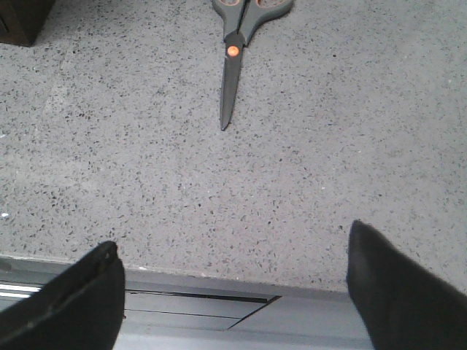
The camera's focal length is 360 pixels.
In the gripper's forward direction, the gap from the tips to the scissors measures 278 millimeters.
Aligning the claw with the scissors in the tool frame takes 7 millimeters to the right and 84 millimeters up.
